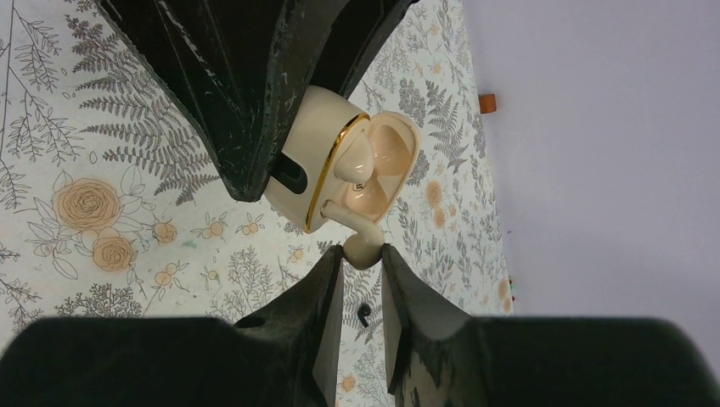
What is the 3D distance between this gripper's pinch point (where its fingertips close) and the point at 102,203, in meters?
0.24

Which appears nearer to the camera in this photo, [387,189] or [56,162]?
[387,189]

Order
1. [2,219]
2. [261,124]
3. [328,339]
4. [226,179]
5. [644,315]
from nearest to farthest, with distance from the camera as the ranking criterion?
[328,339] → [261,124] → [226,179] → [2,219] → [644,315]

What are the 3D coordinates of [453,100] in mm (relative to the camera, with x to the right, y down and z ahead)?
(147, -175, 597)

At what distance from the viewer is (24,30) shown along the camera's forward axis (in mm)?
248

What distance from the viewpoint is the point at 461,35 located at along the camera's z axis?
610 mm

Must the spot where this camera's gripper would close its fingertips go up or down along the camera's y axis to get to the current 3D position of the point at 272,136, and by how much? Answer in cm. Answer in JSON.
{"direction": "up", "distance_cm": 4.0}

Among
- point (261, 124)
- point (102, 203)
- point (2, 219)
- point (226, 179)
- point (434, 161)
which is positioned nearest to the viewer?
point (261, 124)

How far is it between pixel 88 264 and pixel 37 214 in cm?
4.8

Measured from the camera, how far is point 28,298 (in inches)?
9.91

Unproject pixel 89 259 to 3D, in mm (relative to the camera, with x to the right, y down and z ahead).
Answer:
(-207, 39, 274)

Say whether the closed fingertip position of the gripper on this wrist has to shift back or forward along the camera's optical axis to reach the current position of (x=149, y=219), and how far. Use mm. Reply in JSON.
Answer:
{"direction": "forward", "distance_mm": 152}

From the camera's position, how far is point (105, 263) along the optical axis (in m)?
0.28

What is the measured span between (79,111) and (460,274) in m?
0.54

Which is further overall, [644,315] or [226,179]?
[644,315]

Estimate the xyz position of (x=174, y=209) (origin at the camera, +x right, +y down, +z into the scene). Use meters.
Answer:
(-0.163, 0.002, 0.315)

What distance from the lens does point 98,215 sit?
278mm

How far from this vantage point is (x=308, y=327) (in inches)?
2.73

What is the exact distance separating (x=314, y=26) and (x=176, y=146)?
275 millimetres

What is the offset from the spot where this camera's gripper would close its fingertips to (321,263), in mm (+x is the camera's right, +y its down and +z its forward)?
(-13, 0, -30)

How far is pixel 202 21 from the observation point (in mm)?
98

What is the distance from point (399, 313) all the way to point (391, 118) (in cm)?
7.1

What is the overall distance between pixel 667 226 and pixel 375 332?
1.515ft

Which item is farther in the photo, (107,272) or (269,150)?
(107,272)

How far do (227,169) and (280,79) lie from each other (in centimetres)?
5.2

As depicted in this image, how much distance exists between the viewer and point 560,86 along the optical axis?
57.2cm

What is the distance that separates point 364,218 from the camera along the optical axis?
14.0 centimetres
